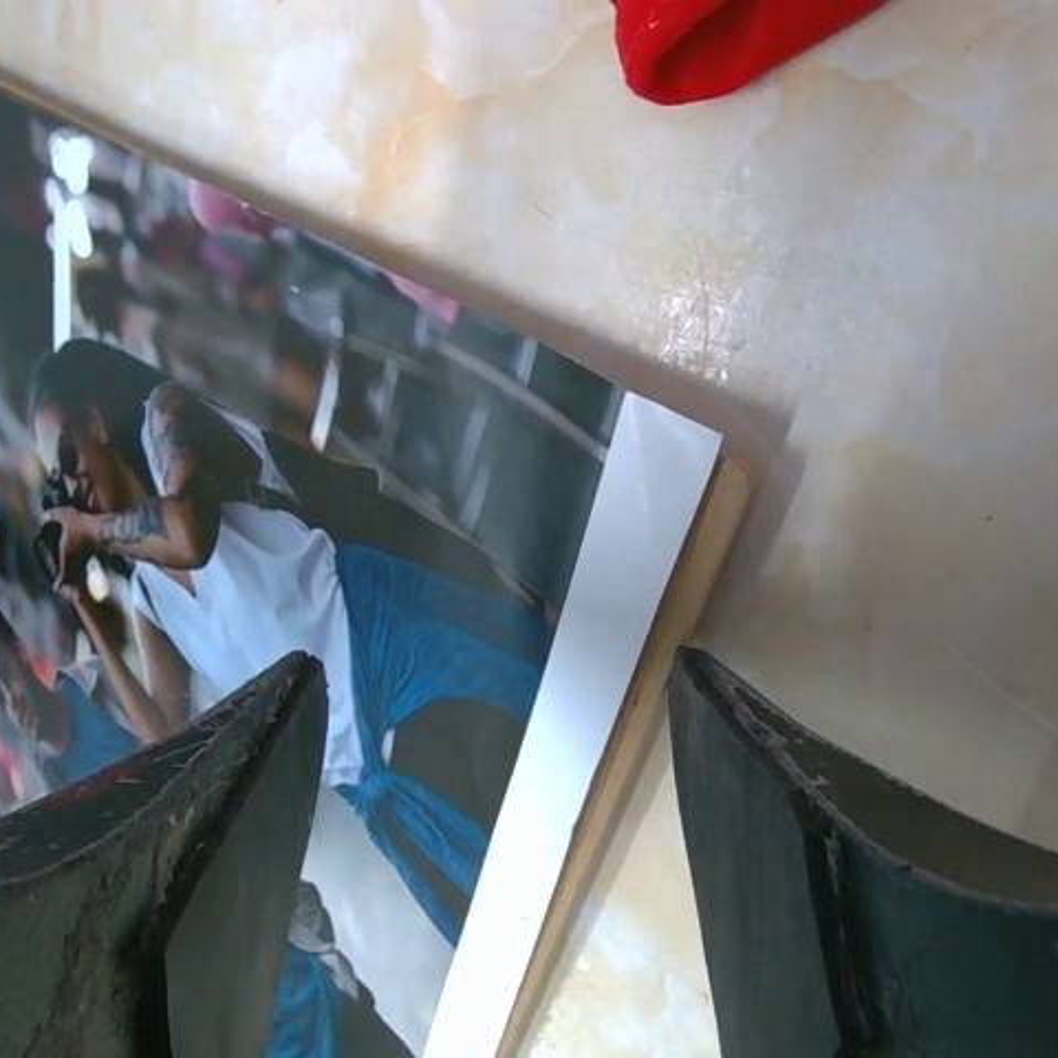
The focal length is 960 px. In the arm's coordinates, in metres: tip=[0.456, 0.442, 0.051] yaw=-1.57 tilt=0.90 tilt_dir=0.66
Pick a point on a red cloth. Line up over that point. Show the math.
Red cloth: pixel (697, 45)
Spot straight below the gripper: (567, 636)
Offset right in the picture: about 0.025 m
Offset up in the picture: about 0.089 m
Picture right, in the arm's axes = (cos(yaw), sin(yaw)) = (cos(-1.57), sin(-1.57)) = (0.001, -1.000)
Picture up, in the arm's axes = (-sin(yaw), cos(yaw)) = (1.000, 0.001)
Move = offset right * picture right + offset up * picture up = 0.025 * (0.001, -1.000) + 0.089 * (1.000, 0.001) = (0.089, -0.025) m
New position = tip + move = (0.456, 0.442) + (0.089, -0.025) = (0.545, 0.417) m
Length of the move = sqrt(0.089^2 + (-0.025)^2) = 0.092 m
Lined up before the move (within 0.02 m)? 0.092 >= 0.02, so no
